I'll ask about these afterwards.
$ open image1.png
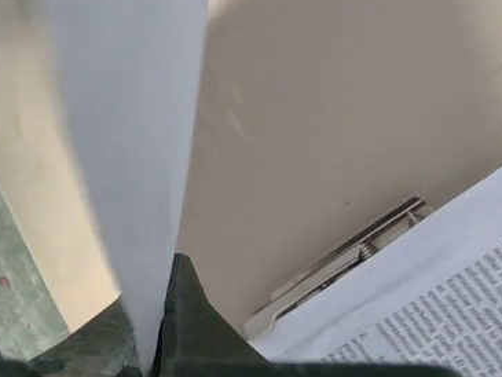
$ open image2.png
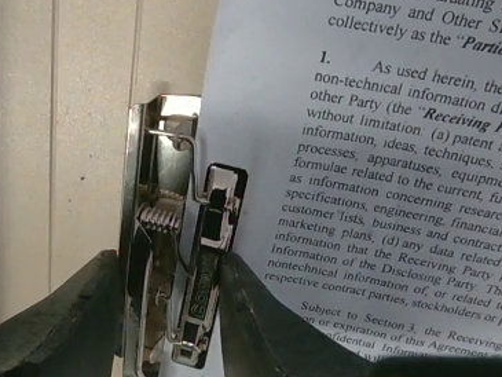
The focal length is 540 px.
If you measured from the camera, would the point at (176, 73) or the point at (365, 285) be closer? The point at (176, 73).
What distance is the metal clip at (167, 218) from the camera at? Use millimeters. ~138 mm.
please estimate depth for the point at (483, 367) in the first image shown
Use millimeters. ~229 mm.
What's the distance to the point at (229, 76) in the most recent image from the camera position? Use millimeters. ~131 mm.
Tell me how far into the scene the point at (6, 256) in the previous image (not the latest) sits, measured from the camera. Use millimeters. ~331 mm.
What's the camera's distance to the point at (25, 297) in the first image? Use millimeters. ~324 mm.
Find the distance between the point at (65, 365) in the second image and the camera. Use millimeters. ~83 mm.
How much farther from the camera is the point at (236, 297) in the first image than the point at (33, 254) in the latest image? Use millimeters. 115 mm.
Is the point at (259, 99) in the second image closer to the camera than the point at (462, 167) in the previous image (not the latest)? Yes.
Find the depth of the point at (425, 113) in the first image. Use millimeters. ~239 mm.
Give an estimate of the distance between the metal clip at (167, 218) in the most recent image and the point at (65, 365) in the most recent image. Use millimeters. ~59 mm.
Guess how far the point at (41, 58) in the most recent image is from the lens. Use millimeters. ~131 mm.
